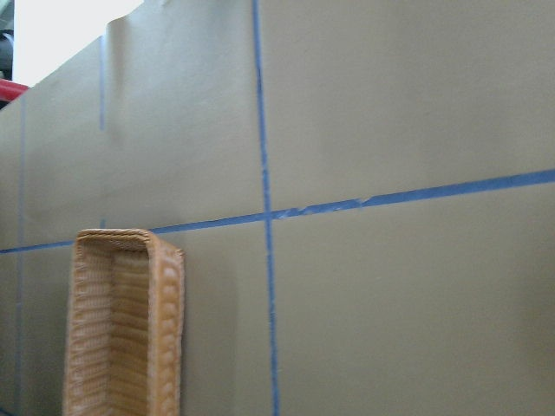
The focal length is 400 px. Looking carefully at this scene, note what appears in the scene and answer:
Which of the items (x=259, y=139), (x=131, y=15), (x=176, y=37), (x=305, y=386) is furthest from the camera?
(x=131, y=15)

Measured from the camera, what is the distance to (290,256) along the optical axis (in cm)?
43.6

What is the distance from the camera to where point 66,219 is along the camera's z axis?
0.69 m

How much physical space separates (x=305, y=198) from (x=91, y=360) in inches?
15.07

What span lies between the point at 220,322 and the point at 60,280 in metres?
0.37

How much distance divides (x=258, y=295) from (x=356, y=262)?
12.6 centimetres

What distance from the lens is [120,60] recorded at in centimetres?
63.7

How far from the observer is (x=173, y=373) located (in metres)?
0.48

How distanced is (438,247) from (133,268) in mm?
410

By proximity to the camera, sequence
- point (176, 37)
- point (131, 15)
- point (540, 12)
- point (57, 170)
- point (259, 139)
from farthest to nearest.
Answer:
point (57, 170), point (131, 15), point (176, 37), point (259, 139), point (540, 12)

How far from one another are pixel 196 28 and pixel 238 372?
0.45 m

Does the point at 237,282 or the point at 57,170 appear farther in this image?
the point at 57,170

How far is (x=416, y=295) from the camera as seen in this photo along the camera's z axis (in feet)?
1.18

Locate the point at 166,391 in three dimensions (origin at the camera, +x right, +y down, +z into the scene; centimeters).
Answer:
(-13.0, 21.5, 46.7)

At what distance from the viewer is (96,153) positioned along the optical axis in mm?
658

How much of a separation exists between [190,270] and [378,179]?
0.27 meters

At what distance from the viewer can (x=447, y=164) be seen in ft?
1.16

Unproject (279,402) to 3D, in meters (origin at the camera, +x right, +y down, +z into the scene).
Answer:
(0.001, 0.211, 0.431)

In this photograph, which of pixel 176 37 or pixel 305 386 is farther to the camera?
pixel 176 37

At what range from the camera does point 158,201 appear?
1.852 ft

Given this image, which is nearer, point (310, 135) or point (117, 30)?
point (310, 135)

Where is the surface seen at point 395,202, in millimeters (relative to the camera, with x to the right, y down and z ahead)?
(109, -4, 375)

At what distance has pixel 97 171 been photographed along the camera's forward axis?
2.143 ft
